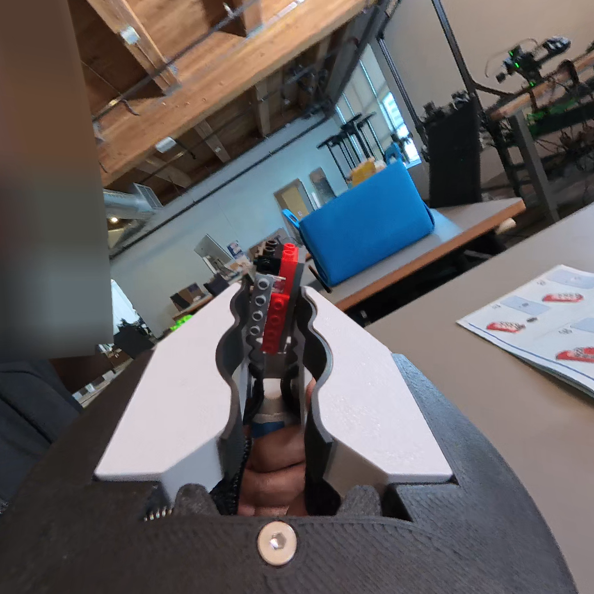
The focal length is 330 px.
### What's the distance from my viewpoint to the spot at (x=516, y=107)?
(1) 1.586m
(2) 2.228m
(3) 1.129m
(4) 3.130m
2

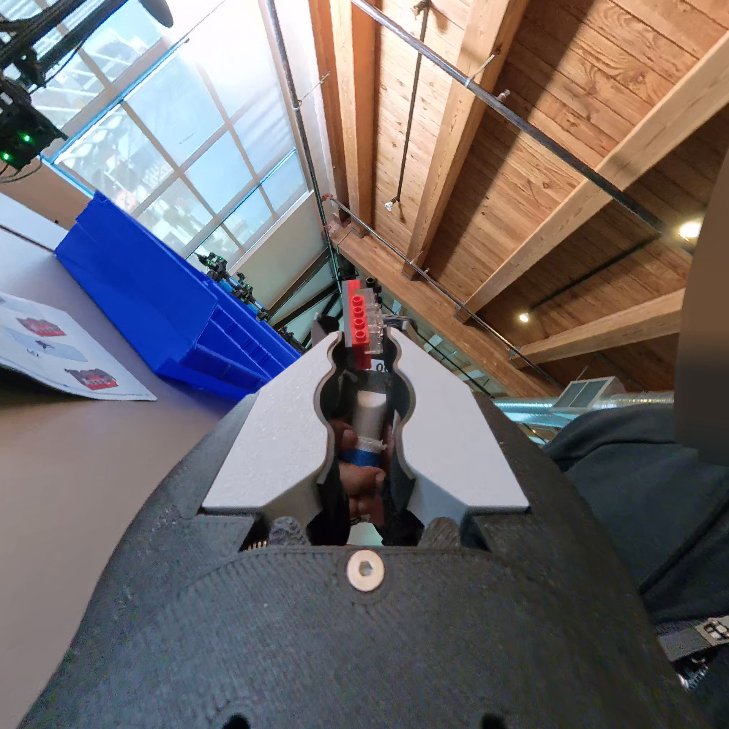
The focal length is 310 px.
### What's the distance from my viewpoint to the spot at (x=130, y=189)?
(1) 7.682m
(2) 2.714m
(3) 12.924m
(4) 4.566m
2

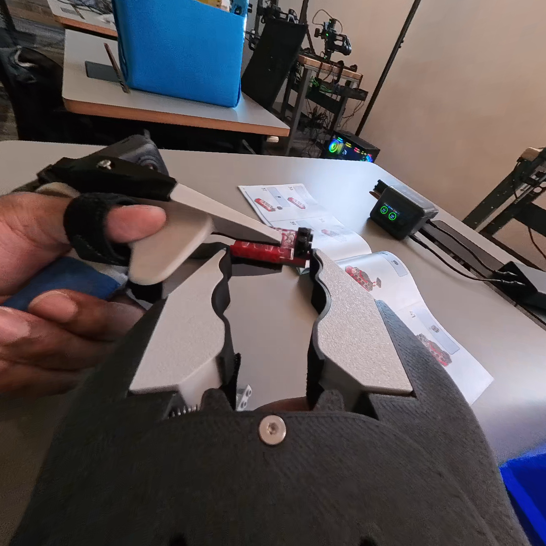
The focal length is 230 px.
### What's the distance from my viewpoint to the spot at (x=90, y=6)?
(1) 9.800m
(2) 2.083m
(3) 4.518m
2

